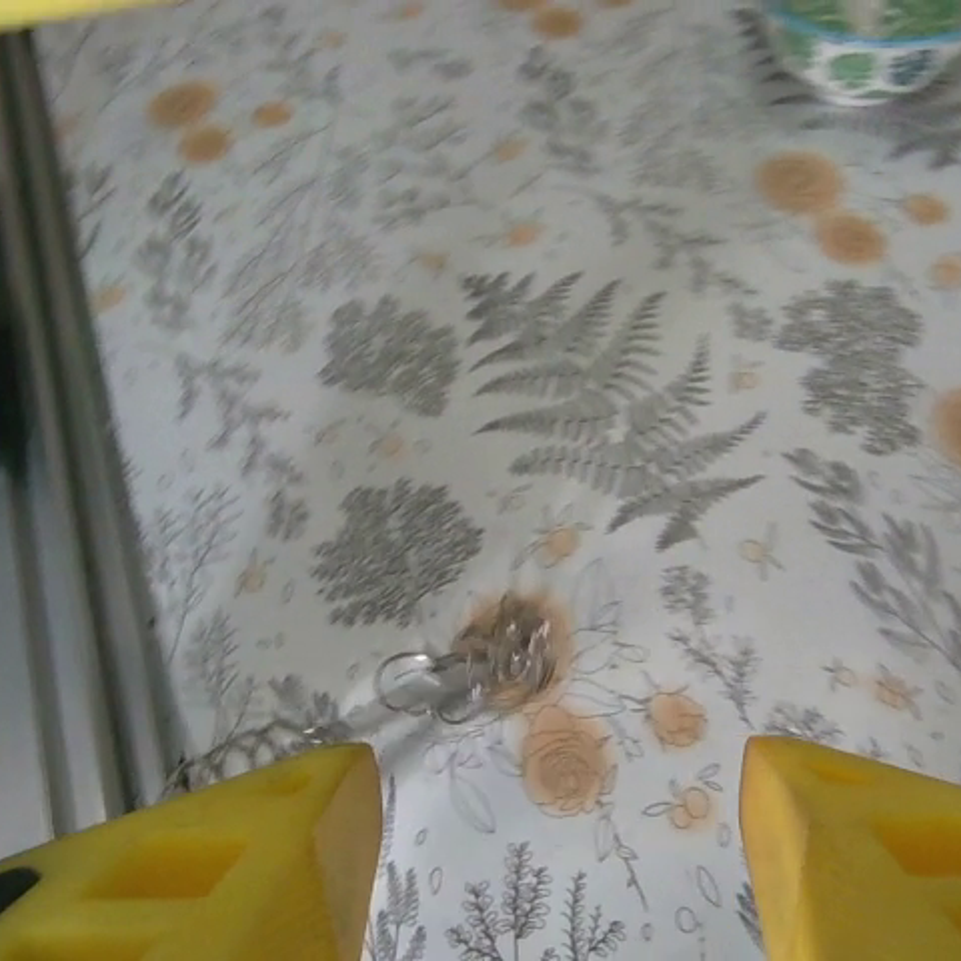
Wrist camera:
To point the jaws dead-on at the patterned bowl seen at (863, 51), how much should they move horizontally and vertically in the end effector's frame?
0.133 m right and 0.098 m up
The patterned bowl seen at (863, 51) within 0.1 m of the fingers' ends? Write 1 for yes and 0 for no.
0
